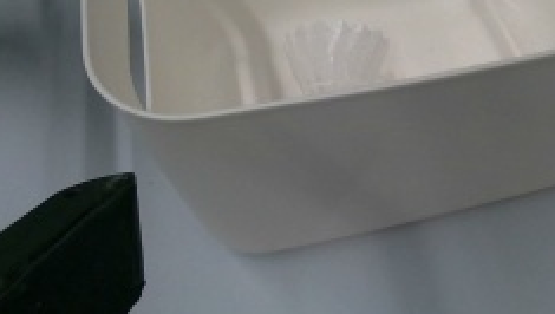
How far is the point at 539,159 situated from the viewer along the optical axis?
231mm

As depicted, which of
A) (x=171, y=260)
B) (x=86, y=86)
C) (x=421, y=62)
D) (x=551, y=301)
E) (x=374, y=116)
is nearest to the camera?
(x=374, y=116)

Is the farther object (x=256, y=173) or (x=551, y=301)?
(x=551, y=301)

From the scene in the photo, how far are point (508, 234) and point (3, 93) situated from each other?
1.096 ft

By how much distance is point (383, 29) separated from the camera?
13.91 inches

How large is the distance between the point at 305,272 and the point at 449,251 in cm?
8.0

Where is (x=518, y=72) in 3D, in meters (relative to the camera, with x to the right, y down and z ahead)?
(0.079, -0.028, 0.159)

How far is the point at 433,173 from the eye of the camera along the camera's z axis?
21.9cm

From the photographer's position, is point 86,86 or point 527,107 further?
point 86,86

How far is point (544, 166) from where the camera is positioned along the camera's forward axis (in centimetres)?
24.1

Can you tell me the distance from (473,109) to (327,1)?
7.98 inches

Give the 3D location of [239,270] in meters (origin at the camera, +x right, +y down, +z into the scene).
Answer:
(-0.019, 0.061, 0.283)

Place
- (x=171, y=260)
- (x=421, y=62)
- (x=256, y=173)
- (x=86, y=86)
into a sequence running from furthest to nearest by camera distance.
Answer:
(x=86, y=86) → (x=421, y=62) → (x=171, y=260) → (x=256, y=173)

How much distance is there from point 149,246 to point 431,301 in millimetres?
157

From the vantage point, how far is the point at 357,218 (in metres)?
0.251

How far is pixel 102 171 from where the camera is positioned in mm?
324

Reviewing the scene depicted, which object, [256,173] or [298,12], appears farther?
[298,12]

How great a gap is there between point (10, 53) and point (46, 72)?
0.109ft

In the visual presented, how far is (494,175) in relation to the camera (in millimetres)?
236

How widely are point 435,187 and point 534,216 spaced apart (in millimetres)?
86

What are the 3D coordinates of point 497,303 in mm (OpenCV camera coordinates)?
(115, 77, 257)

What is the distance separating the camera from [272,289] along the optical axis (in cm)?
27.6

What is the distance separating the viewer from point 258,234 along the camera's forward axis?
0.828ft
